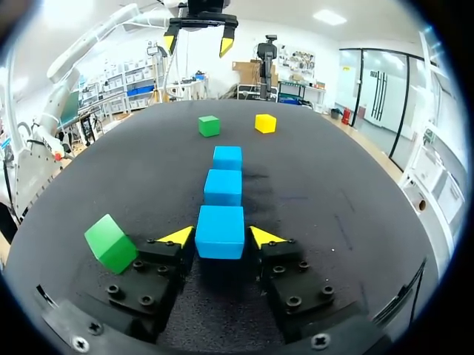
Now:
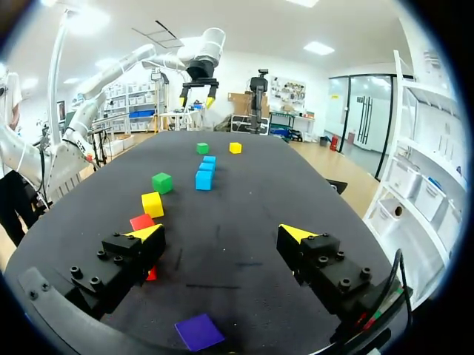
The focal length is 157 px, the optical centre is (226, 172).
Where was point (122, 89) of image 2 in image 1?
[118, 68]
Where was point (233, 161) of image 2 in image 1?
[269, 151]
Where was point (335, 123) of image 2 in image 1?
[347, 95]
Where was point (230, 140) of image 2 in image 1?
[252, 110]
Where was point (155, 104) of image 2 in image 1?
[154, 79]
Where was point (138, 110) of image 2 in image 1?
[136, 87]
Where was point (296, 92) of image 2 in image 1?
[305, 61]
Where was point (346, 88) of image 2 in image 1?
[359, 61]
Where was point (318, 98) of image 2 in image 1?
[329, 69]
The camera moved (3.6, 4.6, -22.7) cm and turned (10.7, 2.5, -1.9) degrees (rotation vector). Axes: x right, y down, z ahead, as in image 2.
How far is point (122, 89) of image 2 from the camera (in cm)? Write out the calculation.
In image 1: (118, 68)
Lens distortion: too large to triangulate
Depth by eye ≈ 371.0 cm
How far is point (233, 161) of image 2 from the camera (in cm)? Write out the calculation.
In image 1: (269, 151)
Lens distortion: small
With the camera's turn undone = (269, 151) rotated by (-10.7, -2.5, 1.9) degrees = (262, 182)
Disparity in x = 262 − 233 = 29 px
Pixels from centre = 262 − 226 = 36 px
Depth = (focal length × move right − pixels from centre × move ahead) / disparity = (157 × 3.6 − 36 × (-22.7)) / 29 = (565.2 − (-817.2)) / 29 = 1382.4 / 29 = 47.7 cm
